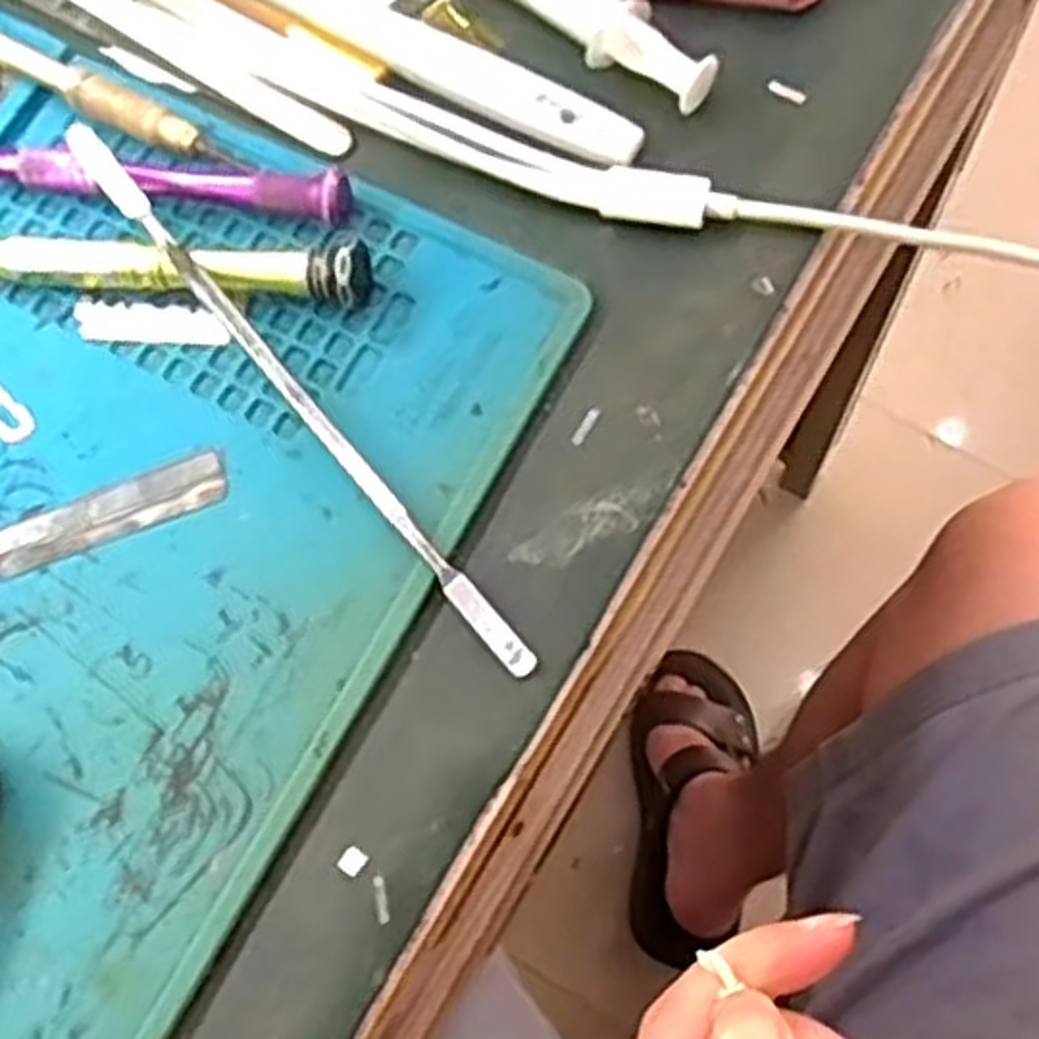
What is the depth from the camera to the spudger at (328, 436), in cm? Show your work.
Edges: (68, 127), (528, 678)
Physical span parallel to the image plane: about 16.8 cm
Apparent span = sqrt((528 - 68)^2 + (678 - 127)^2) = 718 px
Focal length: about 1190 px
Depth = focal length * physical span / apparent span = 1190 * 16.8 / 718 = 27.8 cm
